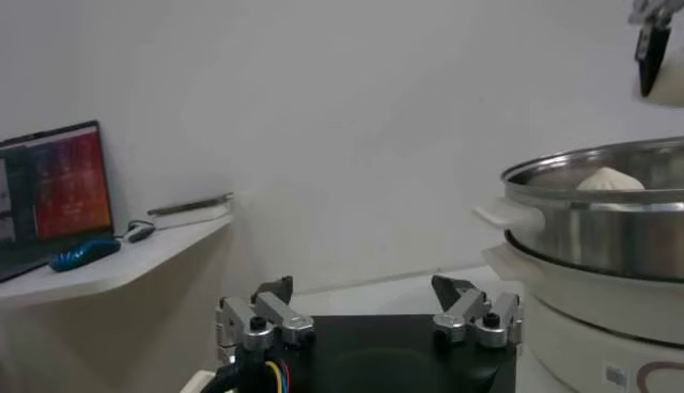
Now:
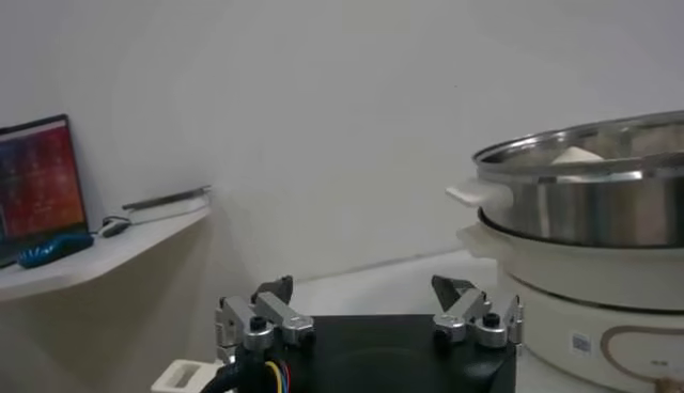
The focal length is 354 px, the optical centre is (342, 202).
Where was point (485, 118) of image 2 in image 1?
[511, 132]
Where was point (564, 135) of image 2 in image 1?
[598, 153]
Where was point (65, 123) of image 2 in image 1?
[96, 129]
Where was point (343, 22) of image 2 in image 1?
[369, 35]
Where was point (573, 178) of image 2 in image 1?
[609, 206]
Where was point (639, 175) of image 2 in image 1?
[682, 206]
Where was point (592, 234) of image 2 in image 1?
[628, 264]
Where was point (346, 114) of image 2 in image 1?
[369, 126]
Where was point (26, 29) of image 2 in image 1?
[64, 39]
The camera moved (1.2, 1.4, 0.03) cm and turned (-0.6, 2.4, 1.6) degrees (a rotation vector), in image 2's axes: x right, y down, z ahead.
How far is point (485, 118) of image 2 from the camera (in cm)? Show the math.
Match in image 1: (511, 132)
Lens distortion: small
Corrected for the turn = (511, 132) rotated by (0.6, -2.4, -1.6) degrees = (491, 125)
Shift in y = 125 − 118 = 7 px, too small to triangulate
Depth ≈ 68.0 cm
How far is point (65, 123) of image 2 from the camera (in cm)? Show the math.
Match in image 1: (96, 129)
Lens distortion: small
Corrected for the turn = (96, 129) rotated by (0.6, -2.4, -1.6) degrees = (71, 130)
Shift in y = 130 − 123 = 7 px, too small to triangulate
Depth ≈ 71.4 cm
